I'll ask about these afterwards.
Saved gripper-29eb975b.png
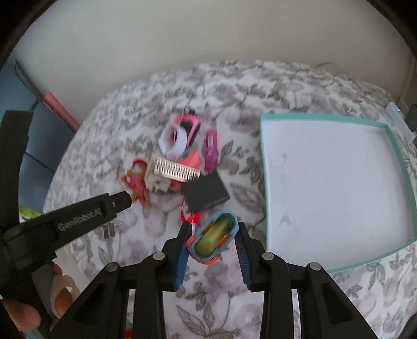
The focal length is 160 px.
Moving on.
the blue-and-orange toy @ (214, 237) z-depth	9.5 cm.
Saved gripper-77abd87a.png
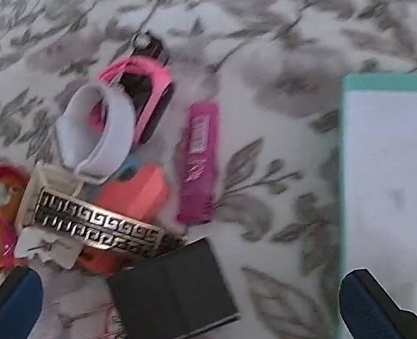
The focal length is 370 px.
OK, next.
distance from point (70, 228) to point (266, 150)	12.0 cm.
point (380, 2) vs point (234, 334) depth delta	8.3 cm.
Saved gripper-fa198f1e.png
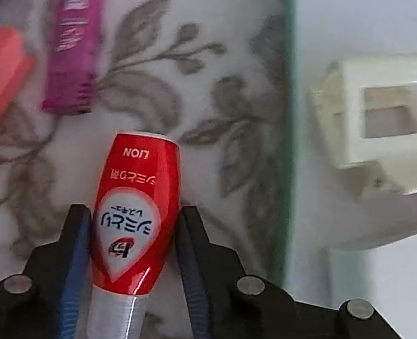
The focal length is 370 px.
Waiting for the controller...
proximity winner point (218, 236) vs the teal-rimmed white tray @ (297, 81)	The teal-rimmed white tray @ (297, 81).
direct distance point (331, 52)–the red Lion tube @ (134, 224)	10.2 cm.
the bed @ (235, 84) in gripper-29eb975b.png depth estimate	32.7 cm.
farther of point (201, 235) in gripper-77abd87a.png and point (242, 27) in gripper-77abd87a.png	Point (242, 27) in gripper-77abd87a.png.
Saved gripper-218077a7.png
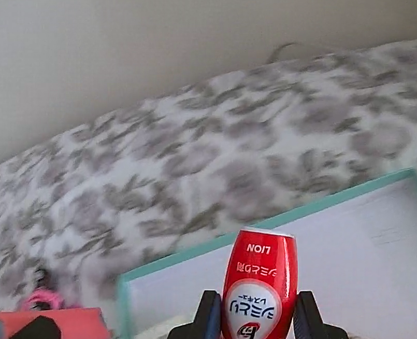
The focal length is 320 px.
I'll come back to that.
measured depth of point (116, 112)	51.5 cm.
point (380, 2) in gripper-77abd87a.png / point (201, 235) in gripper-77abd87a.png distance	23.3 cm.
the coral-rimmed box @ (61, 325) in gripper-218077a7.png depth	14.7 cm.
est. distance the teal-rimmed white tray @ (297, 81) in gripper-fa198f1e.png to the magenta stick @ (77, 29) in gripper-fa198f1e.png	8.4 cm.
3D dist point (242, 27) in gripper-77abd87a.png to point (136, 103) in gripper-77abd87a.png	11.1 cm.
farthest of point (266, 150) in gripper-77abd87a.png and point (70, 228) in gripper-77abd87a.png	Point (266, 150) in gripper-77abd87a.png.
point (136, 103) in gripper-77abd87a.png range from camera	22.4 cm.
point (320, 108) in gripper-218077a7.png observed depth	35.3 cm.
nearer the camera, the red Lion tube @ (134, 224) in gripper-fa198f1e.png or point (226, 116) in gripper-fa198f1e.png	The red Lion tube @ (134, 224) in gripper-fa198f1e.png.
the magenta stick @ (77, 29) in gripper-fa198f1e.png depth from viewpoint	12.7 cm.
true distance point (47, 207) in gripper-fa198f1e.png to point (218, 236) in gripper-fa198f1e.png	6.4 cm.
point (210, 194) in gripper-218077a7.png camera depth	33.6 cm.
